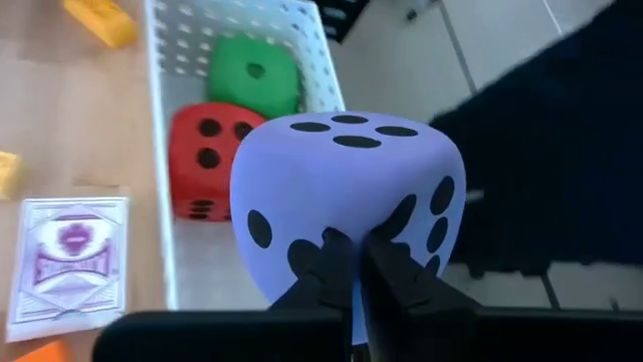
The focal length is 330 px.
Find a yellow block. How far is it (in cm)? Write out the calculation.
Pixel: (10, 160)
Edges: (10, 154), (10, 198)
Apparent size = 198 - 154 = 44 px
Real size ≈ 3.4 cm
Distance from the camera = focal length × real size / apparent size = 330 × 3.4 / 44 = 25.5 cm
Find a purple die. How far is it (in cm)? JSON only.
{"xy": [354, 171], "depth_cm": 9.6}
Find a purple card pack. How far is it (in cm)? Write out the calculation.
Pixel: (70, 272)
Edges: (65, 332), (68, 198)
Apparent size = √((68 - 65)² + (332 - 198)²) = 134 px
Real size ≈ 9.7 cm
Distance from the camera = focal length × real size / apparent size = 330 × 9.7 / 134 = 23.9 cm
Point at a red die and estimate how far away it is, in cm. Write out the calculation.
Pixel: (211, 125)
Edges: (184, 216), (224, 103)
Apparent size = √((224 - 184)² + (216 - 103)²) = 120 px
Real size ≈ 9.7 cm
Distance from the camera = focal length × real size / apparent size = 330 × 9.7 / 120 = 26.7 cm
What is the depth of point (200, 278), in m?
0.282
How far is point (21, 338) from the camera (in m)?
0.211
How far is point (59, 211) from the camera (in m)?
0.244
